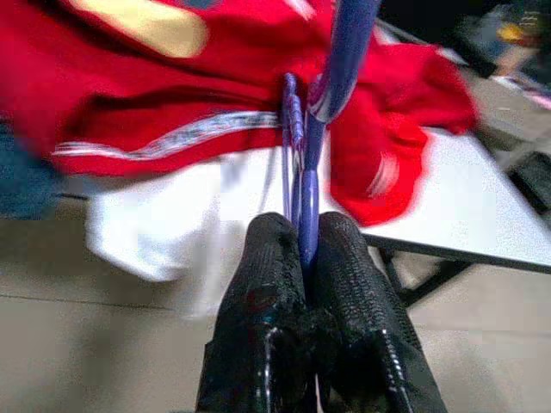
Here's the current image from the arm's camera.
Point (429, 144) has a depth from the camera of 47.7 centimetres.
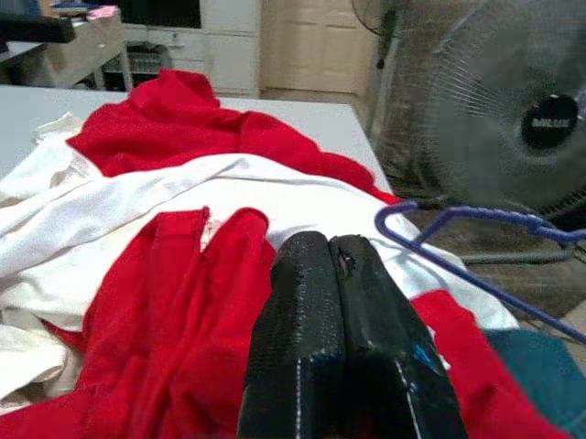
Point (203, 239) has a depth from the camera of 22.3 centimetres.
